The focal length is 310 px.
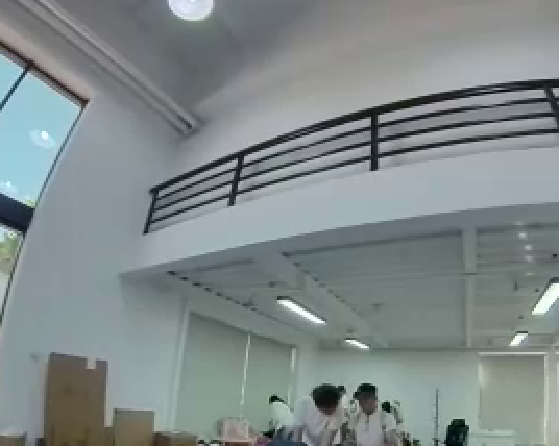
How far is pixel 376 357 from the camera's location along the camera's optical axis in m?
6.445

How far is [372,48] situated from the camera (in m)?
3.677

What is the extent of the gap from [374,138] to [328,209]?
2.844ft

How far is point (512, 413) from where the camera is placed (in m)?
4.657

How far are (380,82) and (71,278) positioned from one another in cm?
404.6

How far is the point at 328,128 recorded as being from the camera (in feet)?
10.637

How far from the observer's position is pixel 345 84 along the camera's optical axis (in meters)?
3.648

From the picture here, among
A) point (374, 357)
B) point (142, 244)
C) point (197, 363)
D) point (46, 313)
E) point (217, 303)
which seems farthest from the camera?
point (374, 357)

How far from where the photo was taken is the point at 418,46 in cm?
335.2

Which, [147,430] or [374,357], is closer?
[147,430]

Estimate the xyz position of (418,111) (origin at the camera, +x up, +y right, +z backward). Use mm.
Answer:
(1074, 1217, -2794)

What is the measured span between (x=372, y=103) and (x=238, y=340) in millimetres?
4423

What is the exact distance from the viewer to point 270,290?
4657mm

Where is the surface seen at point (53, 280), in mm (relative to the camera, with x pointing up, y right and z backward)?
(-492, -2578, -3242)

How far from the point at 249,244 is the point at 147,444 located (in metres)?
3.006

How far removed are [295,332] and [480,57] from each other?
19.723 ft

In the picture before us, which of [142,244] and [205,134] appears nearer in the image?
[142,244]

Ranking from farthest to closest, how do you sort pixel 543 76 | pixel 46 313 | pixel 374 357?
1. pixel 374 357
2. pixel 46 313
3. pixel 543 76

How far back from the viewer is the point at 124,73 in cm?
420.0

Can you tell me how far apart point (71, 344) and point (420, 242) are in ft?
12.763

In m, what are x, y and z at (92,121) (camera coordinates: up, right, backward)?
(1.467, -2.490, -4.175)

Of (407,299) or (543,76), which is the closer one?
(543,76)

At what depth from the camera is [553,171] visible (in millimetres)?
1685
